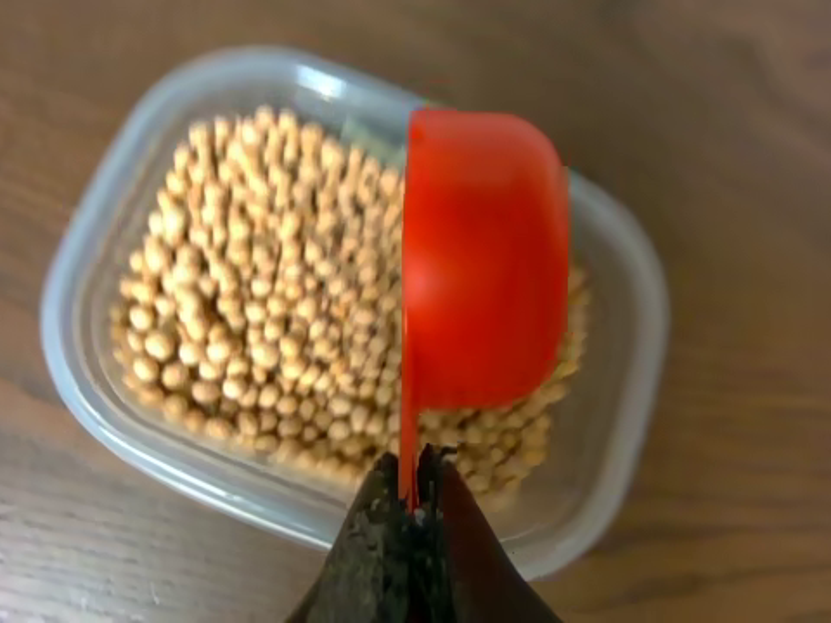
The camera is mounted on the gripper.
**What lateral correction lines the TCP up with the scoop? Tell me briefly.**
Around 1.5 centimetres to the right.

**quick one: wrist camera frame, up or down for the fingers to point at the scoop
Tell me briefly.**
Up, in its own frame.

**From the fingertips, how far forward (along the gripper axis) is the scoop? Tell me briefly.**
Approx. 2.3 centimetres.

